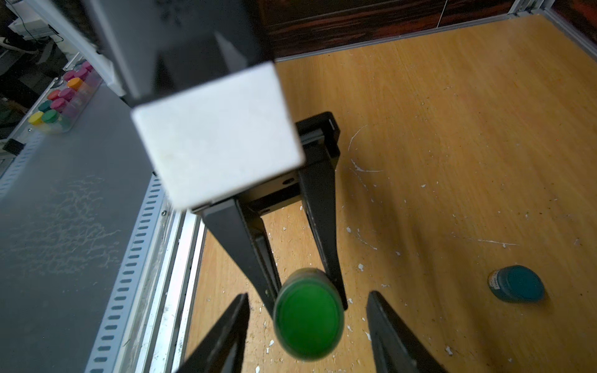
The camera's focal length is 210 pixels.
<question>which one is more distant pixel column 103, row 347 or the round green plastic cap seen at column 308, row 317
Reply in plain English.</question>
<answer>Pixel column 103, row 347 is more distant.</answer>
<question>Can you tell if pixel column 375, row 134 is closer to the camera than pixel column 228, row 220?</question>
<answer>no</answer>
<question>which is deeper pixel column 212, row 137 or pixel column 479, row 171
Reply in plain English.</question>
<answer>Pixel column 479, row 171, by depth.</answer>
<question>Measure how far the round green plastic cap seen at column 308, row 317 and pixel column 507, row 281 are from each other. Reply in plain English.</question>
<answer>Around 9.9 inches.</answer>
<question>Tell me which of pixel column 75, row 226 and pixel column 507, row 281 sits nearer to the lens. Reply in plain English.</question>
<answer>Pixel column 507, row 281.</answer>
